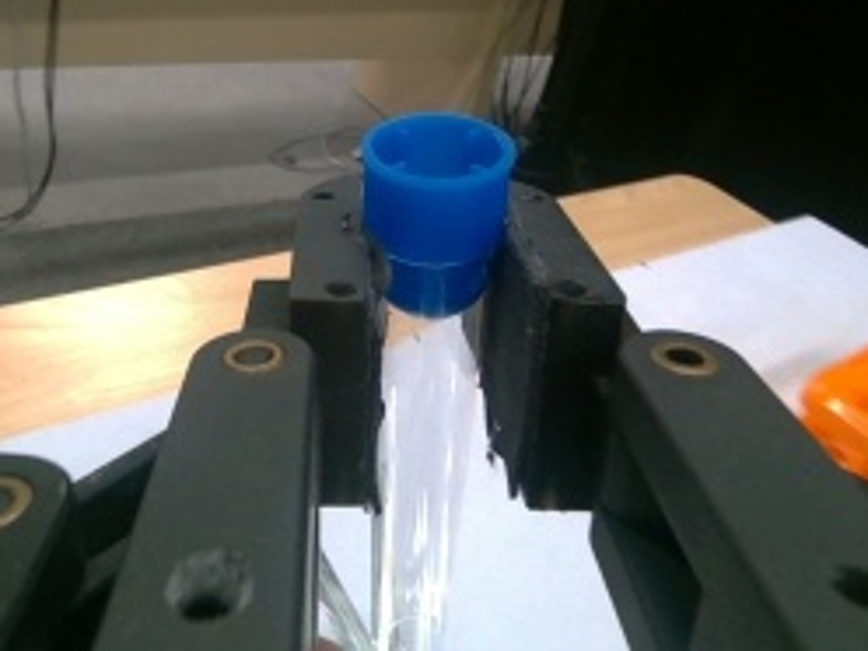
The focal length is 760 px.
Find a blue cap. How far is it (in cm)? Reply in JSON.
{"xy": [439, 204], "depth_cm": 8.9}
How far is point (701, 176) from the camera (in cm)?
136.4
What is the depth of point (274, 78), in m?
2.391
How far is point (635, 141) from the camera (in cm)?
145.4
